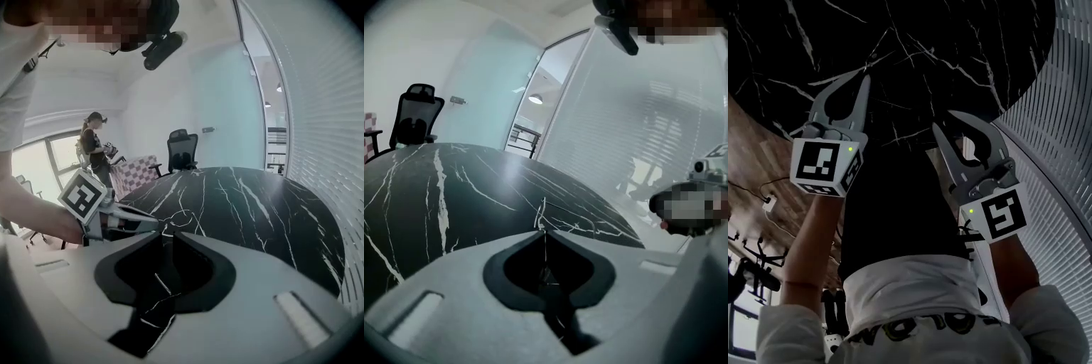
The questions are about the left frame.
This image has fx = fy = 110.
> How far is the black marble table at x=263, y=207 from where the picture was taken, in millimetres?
282
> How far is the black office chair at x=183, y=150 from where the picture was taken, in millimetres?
1590
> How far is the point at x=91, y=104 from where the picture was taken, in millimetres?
1596
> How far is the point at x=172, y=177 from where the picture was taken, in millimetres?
654
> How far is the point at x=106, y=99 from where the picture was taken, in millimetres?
1858
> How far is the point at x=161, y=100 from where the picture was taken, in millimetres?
1690
